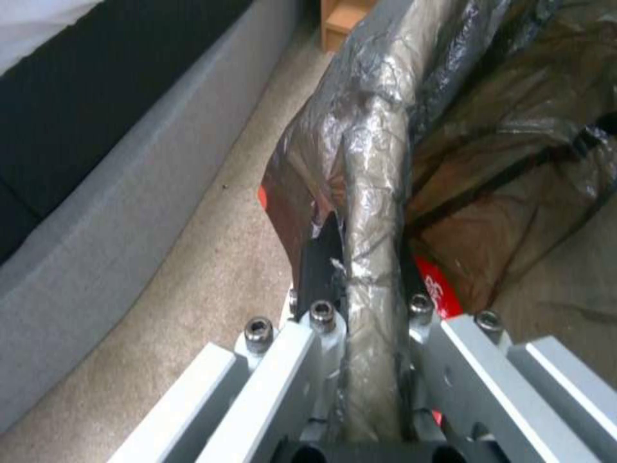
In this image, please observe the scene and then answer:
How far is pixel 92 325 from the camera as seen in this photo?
497 millimetres

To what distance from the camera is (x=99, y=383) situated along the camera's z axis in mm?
505

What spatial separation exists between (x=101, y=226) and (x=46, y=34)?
190 mm

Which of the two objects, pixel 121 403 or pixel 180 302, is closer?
pixel 121 403

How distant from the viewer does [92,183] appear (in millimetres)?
420

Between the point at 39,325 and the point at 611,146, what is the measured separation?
60.2cm

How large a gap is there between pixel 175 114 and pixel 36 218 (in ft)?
0.730

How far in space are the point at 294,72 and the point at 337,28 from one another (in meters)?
0.143

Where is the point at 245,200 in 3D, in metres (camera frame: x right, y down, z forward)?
(-0.129, -0.055, 0.658)

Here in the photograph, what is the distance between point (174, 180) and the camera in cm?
55.7

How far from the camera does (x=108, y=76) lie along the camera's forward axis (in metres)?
0.397

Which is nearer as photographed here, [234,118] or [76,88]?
[76,88]

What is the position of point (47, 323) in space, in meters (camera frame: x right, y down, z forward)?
(-0.355, 0.089, 0.423)

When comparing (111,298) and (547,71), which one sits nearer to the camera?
(547,71)

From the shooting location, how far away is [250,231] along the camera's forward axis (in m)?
0.625

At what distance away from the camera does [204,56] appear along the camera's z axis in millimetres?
564

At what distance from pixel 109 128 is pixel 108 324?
0.254 m

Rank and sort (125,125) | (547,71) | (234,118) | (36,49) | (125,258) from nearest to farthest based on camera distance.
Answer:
(547,71), (36,49), (125,125), (125,258), (234,118)

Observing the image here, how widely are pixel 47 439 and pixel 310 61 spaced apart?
814mm

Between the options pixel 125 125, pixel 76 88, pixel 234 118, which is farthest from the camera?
pixel 234 118

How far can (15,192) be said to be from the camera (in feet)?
1.118

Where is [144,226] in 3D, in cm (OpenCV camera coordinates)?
(-27.3, -1.2, 52.2)

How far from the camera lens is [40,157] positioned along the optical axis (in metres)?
0.351
